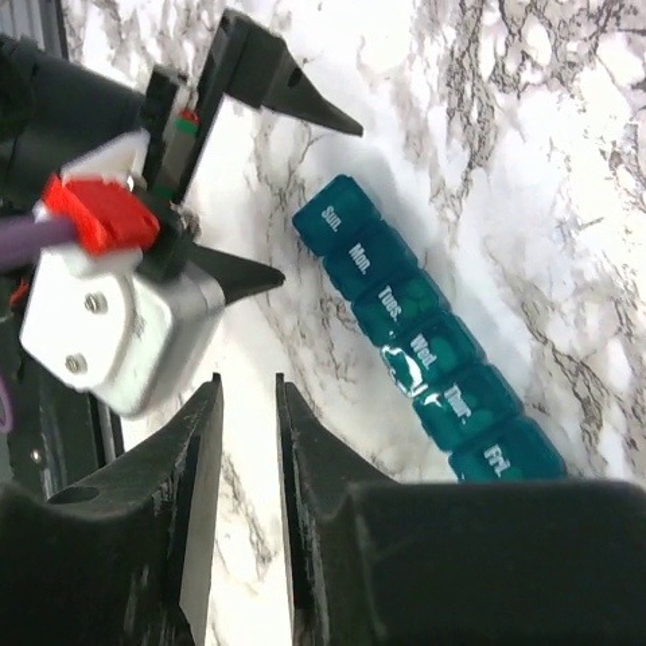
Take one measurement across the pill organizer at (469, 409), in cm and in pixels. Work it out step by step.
Real size: about 4.0 cm
Edge pixels: (389, 370), (460, 319)
Size in pixels = sqrt((460 - 389)^2 + (370 - 319)^2) = 87 px
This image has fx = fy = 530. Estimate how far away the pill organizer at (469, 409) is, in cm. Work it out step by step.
Distance = focal length * real size / size in pixels = 530 * 4.0 / 87 = 24.4 cm
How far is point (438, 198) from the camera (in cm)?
26.9
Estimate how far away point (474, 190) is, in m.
0.259
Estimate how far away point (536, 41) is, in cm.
24.6
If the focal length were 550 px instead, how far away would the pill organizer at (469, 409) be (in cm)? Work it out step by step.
Distance = focal length * real size / size in pixels = 550 * 4.0 / 87 = 25.3 cm
